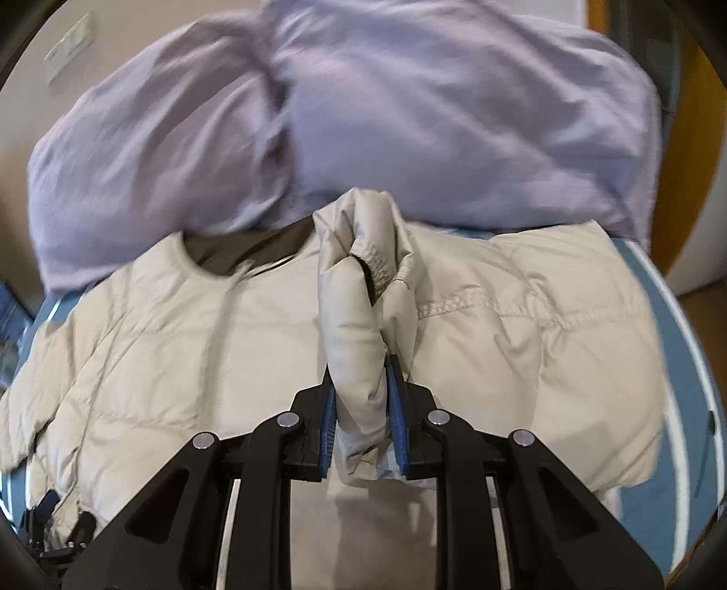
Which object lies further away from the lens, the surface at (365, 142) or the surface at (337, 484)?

The surface at (365, 142)

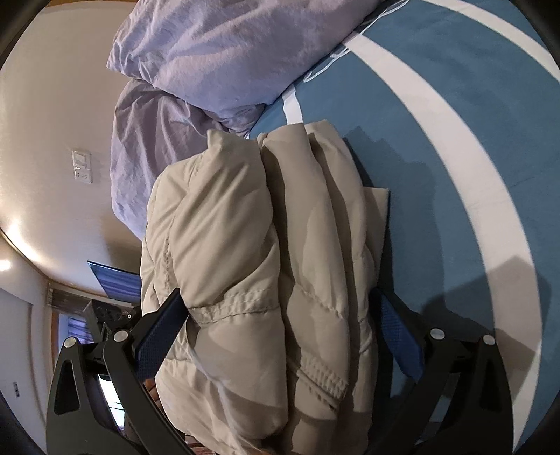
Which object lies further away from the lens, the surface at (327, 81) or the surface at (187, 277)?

The surface at (327, 81)

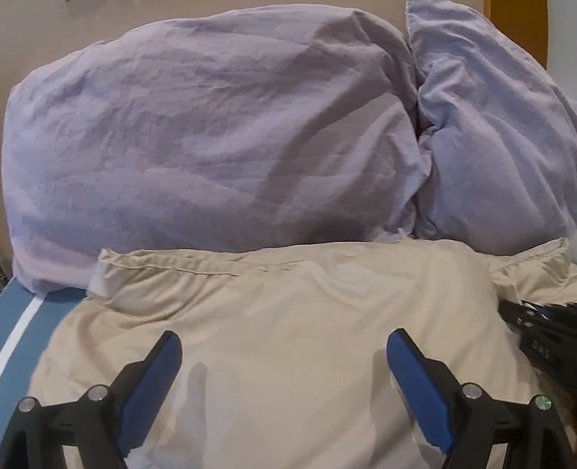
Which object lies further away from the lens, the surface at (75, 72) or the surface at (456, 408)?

The surface at (75, 72)

